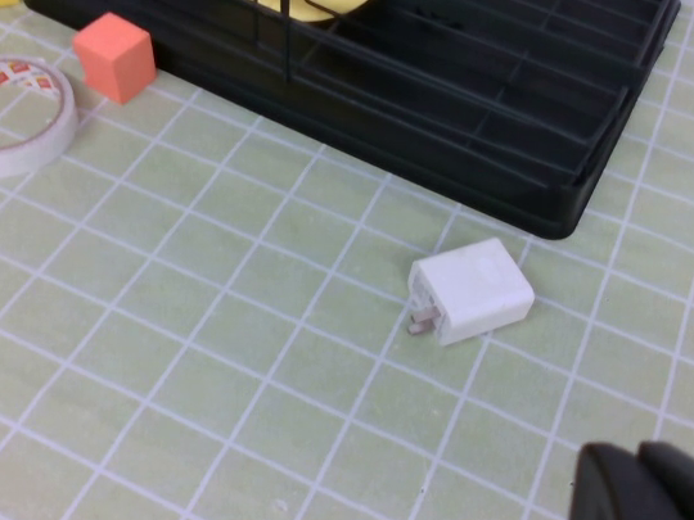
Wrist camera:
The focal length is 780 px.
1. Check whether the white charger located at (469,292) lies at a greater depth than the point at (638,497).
yes
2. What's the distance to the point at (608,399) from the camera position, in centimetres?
43.9 cm
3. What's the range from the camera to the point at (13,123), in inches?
20.1 in
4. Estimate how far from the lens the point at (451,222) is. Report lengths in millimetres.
504 mm
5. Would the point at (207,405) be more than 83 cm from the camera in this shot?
no
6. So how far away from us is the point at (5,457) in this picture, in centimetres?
37.8 cm
